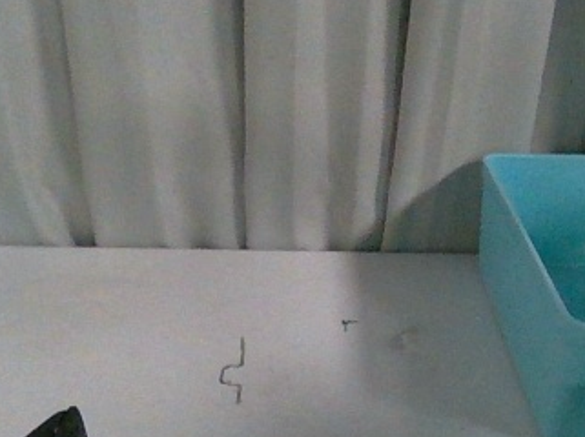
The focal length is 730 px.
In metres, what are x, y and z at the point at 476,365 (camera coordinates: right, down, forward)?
(0.131, 0.104, 0.509)

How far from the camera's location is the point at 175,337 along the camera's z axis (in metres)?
0.54

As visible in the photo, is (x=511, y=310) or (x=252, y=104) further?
(x=252, y=104)

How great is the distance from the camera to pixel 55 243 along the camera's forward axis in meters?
0.65

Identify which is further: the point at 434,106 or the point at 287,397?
the point at 434,106

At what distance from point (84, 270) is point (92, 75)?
165mm

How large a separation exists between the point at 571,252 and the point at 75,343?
414 millimetres

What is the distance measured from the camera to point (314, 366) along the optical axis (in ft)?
1.67

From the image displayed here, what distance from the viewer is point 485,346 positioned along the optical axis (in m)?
0.53

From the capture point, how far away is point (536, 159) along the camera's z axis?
58.2 centimetres

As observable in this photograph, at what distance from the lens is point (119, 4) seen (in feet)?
1.74

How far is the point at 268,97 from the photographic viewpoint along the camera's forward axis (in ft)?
1.84

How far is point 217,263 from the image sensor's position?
63.1 centimetres

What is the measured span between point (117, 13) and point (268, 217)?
0.670 ft

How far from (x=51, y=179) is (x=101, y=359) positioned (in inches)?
7.17

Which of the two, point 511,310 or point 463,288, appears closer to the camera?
point 511,310

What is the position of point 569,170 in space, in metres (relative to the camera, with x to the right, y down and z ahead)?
(0.223, -0.038, 0.586)
